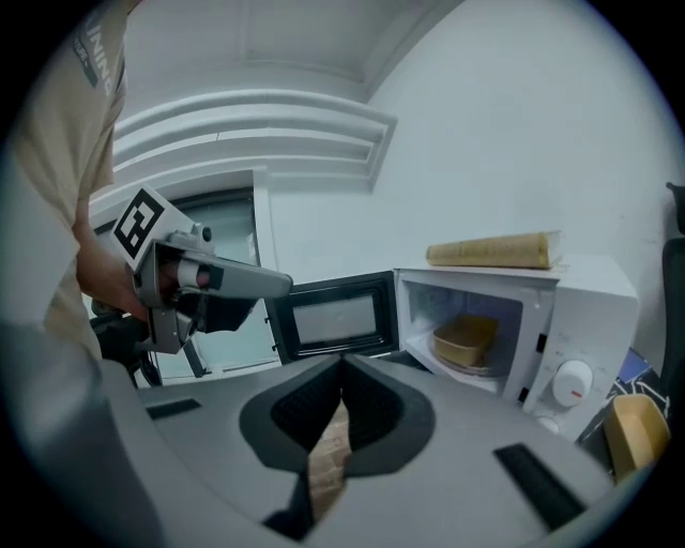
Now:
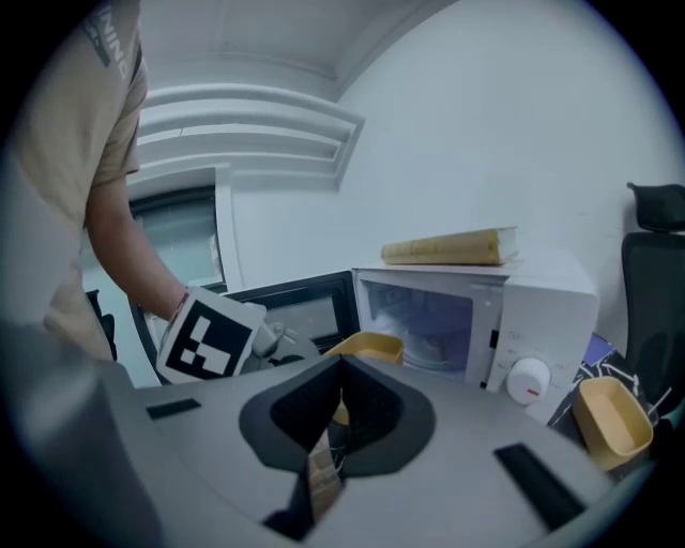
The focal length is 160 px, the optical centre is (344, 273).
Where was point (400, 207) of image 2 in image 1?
[437, 207]
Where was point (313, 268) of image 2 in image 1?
[346, 268]
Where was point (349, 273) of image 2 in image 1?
[390, 273]
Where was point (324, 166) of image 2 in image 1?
[358, 167]
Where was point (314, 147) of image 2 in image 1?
[347, 148]
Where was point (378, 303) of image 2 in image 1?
[417, 304]
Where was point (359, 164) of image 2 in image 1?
[393, 164]
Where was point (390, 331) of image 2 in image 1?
[428, 333]
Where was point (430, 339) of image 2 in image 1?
[470, 344]
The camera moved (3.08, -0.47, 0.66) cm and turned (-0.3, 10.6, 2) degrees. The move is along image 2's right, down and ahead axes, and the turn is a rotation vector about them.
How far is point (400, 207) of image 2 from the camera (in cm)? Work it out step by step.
Same point in image 1: (437, 207)
Lens distortion: too large to triangulate
Depth: about 89.9 cm
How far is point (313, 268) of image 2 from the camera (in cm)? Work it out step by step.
Same point in image 1: (346, 268)
Lens distortion: small
Corrected for the turn = (346, 268) rotated by (0.3, -10.6, -2) degrees = (316, 268)
Disparity in x = 316 - 313 = 3 px, too small to triangulate
Depth: about 132.8 cm
